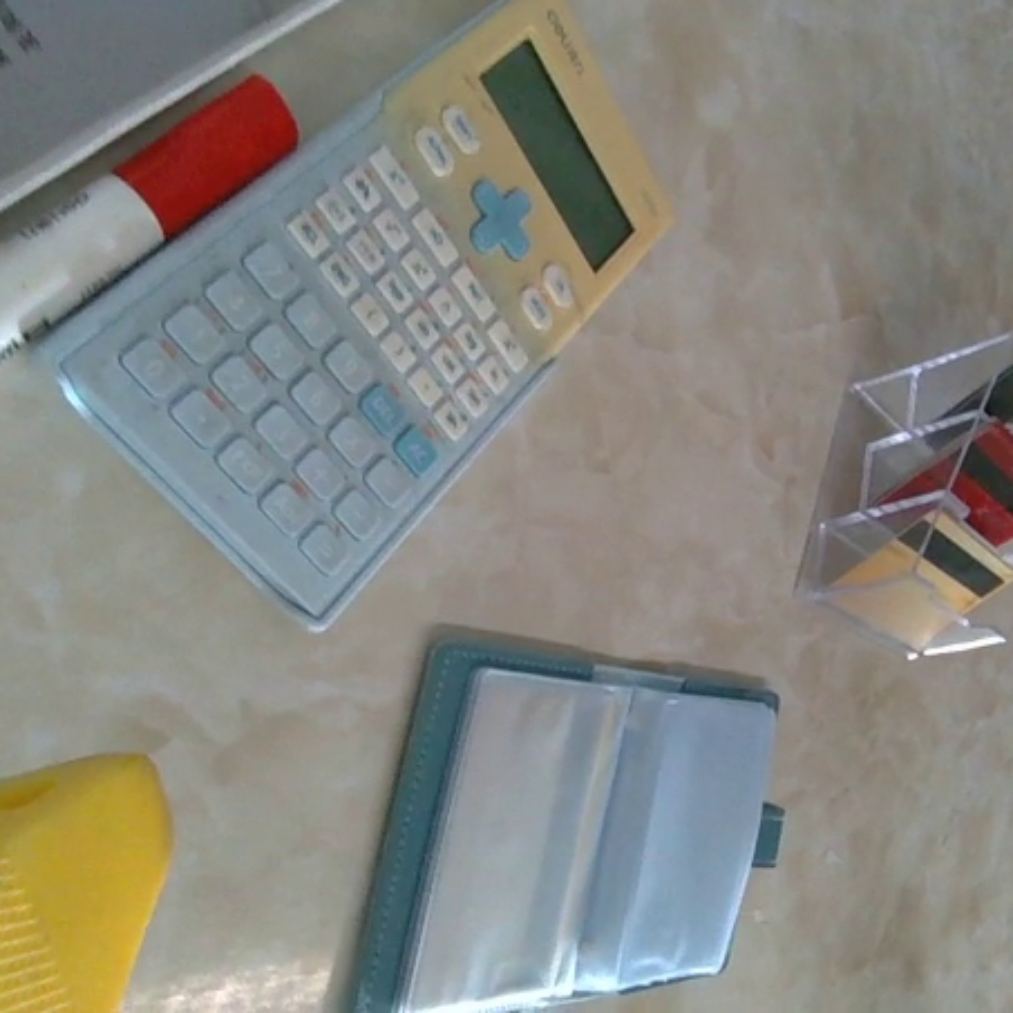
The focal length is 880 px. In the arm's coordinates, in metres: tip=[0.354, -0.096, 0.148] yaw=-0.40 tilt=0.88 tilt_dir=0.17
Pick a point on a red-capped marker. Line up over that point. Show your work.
Red-capped marker: at (101, 218)
Spot straight below the gripper: (160, 630)
Offset right in the picture ~ -0.015 m
Offset up in the picture ~ 0.083 m
Picture right, in the arm's axes = (cos(yaw), sin(yaw)) = (cos(-0.40), sin(-0.40)) = (0.921, -0.389)
Picture up, in the arm's axes = (-sin(yaw), cos(yaw)) = (0.389, 0.921)
Move = offset right * picture right + offset up * picture up = -0.015 * (0.921, -0.389) + 0.083 * (0.389, 0.921) = (0.018, 0.082) m
Goal = tip + move = (0.354, -0.096) + (0.018, 0.082) = (0.372, -0.014) m
Length of the move = sqrt(0.018**2 + 0.082**2) = 0.084 m
Lined up before moving (within 0.02 m)? 0.084 >= 0.02, so no
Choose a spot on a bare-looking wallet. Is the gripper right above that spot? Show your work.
Bare-looking wallet: at (504, 837)
Spot straight below the gripper: (160, 630)
Offset right in the picture ~ 0.088 m
Offset up in the picture ~ -0.068 m
Picture right, in the arm's axes = (cos(yaw), sin(yaw)) = (cos(-0.40), sin(-0.40)) = (0.921, -0.389)
Picture up, in the arm's axes = (-sin(yaw), cos(yaw)) = (0.389, 0.921)
Move = offset right * picture right + offset up * picture up = 0.088 * (0.921, -0.389) + (-0.068) * (0.389, 0.921) = (0.055, -0.097) m
Goal = tip + move = (0.354, -0.096) + (0.055, -0.097) = (0.409, -0.193) m
Length of the move = sqrt(0.055**2 + (-0.097)**2) = 0.112 m
Lined up (within 0.02 m)? 0.112 >= 0.02, so no
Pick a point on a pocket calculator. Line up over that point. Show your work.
Pocket calculator: at (370, 300)
Spot straight below the gripper: (160, 630)
Offset right in the picture ~ 0.039 m
Offset up in the picture ~ 0.073 m
Picture right, in the arm's axes = (cos(yaw), sin(yaw)) = (cos(-0.40), sin(-0.40)) = (0.921, -0.389)
Picture up, in the arm's axes = (-sin(yaw), cos(yaw)) = (0.389, 0.921)
Move = offset right * picture right + offset up * picture up = 0.039 * (0.921, -0.389) + 0.073 * (0.389, 0.921) = (0.064, 0.052) m
Goal = tip + move = (0.354, -0.096) + (0.064, 0.052) = (0.418, -0.044) m
Length of the move = sqrt(0.064**2 + 0.052**2) = 0.082 m
Lined up before moving (within 0.02 m)? 0.082 >= 0.02, so no
